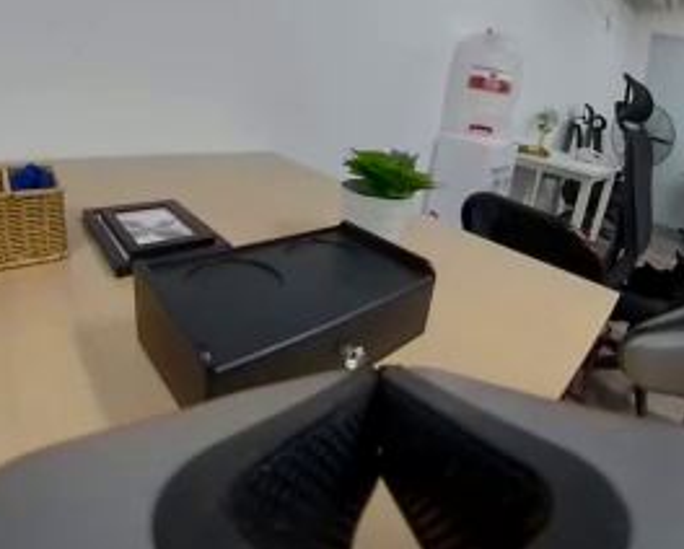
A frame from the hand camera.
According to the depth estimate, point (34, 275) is 384 millimetres from the camera.
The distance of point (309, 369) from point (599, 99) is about 4226 millimetres.
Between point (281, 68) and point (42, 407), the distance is 1080 millimetres.
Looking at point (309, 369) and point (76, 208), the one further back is point (76, 208).
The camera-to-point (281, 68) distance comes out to 1055 millimetres.
